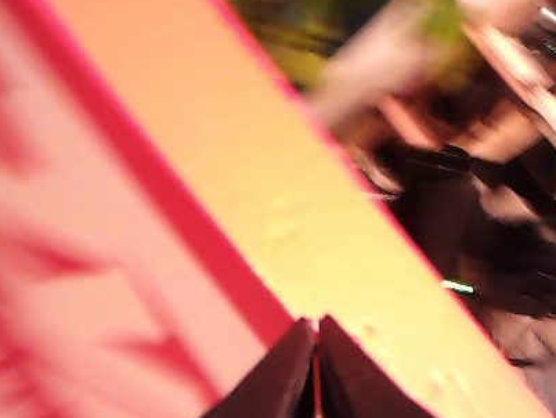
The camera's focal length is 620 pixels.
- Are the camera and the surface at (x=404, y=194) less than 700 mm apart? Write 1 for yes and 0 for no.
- 1
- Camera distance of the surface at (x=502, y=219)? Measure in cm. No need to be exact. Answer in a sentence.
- The surface at (x=502, y=219) has a depth from the camera of 41 cm.
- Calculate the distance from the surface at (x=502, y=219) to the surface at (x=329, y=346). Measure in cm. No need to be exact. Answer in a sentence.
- The real-world distance between the surface at (x=502, y=219) and the surface at (x=329, y=346) is approximately 33 cm.
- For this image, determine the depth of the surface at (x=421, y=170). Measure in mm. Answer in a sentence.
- Measured from the camera, the surface at (x=421, y=170) is 407 mm away.
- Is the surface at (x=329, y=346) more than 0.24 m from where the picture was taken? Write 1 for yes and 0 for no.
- 0
